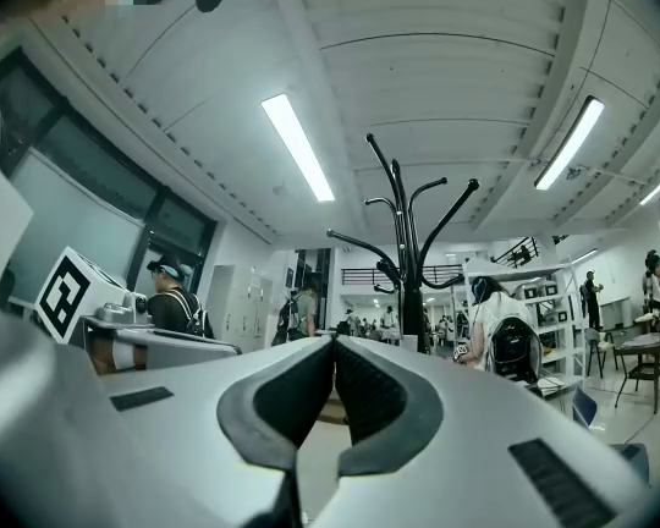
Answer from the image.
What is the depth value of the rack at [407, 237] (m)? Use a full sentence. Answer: The image puts the rack at [407, 237] at a depth of 0.41 m.
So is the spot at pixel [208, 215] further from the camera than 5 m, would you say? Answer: nope
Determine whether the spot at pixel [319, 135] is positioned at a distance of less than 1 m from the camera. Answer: nope
